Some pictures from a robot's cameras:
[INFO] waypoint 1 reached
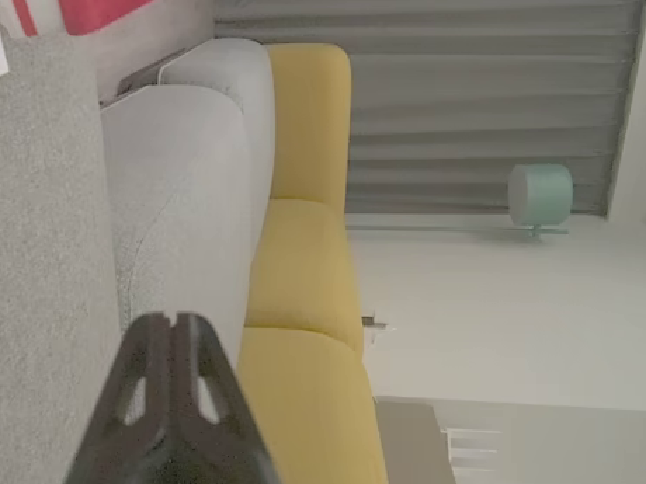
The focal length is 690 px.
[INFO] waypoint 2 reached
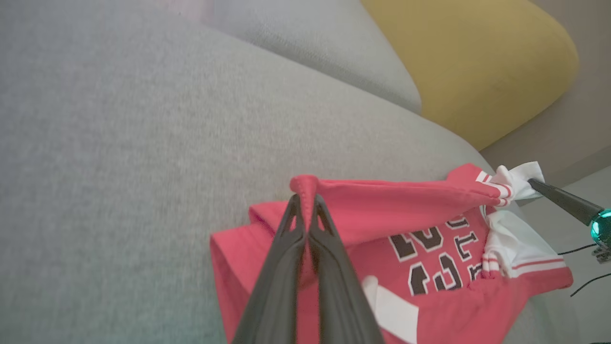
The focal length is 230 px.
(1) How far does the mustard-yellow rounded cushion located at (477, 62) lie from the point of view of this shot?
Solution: 2.0 ft
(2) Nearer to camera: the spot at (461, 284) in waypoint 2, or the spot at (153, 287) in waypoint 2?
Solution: the spot at (153, 287) in waypoint 2
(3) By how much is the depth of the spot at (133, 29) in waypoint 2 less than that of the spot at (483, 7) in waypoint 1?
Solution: 11.5 ft
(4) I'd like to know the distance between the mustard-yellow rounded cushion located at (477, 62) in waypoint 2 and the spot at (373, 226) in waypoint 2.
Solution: 2.4 ft
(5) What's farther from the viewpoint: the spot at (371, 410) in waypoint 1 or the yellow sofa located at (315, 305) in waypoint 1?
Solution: the yellow sofa located at (315, 305) in waypoint 1
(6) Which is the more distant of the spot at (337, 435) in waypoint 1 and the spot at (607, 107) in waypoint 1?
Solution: the spot at (607, 107) in waypoint 1
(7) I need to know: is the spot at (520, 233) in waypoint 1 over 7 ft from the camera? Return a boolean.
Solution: true
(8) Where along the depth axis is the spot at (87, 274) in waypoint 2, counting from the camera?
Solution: 0.3 ft
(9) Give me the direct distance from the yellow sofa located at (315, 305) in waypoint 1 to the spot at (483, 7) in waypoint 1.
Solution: 7.6 ft
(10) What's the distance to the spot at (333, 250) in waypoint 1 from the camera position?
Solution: 8.0 ft
